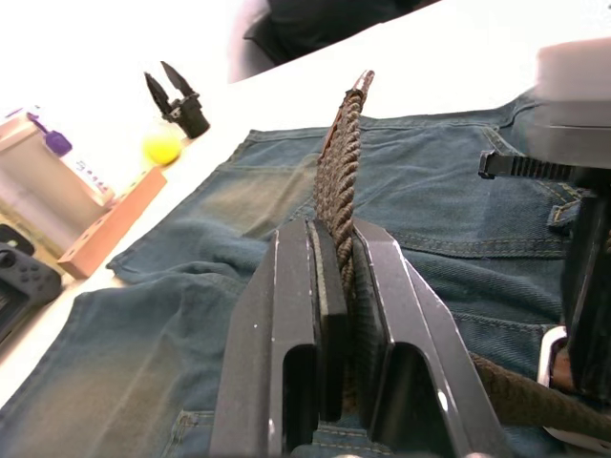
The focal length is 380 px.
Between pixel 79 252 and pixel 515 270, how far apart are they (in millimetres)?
500

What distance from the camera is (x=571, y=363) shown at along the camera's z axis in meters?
0.125

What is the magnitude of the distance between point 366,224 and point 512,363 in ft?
0.473

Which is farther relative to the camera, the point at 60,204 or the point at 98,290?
the point at 60,204

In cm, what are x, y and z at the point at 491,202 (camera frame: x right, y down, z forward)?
(13.2, -1.7, 26.0)

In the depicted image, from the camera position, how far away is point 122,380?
0.301 meters

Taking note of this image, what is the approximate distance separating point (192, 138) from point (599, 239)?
28.41 inches

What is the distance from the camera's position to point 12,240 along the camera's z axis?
1.606ft

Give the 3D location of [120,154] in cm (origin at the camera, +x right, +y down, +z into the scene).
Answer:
(-32.7, -13.0, 66.4)

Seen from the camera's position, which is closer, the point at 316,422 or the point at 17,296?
the point at 316,422

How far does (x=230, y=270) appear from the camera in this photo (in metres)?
0.331

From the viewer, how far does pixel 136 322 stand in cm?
34.1

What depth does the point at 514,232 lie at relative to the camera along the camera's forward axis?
0.226 meters

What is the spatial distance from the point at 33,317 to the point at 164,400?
323mm

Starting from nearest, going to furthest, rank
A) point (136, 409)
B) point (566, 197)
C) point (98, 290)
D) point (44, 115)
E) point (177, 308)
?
point (566, 197) < point (136, 409) < point (177, 308) < point (98, 290) < point (44, 115)

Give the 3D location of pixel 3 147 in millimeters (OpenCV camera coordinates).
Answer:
(-390, -103, 477)

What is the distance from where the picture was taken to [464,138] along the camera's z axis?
339 mm

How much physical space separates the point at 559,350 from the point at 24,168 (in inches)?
24.21

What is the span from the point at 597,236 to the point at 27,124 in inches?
23.55

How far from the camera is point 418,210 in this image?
0.976 ft

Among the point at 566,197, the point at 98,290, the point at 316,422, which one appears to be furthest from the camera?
the point at 98,290

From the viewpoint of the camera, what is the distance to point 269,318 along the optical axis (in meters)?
0.062

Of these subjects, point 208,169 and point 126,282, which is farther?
point 208,169
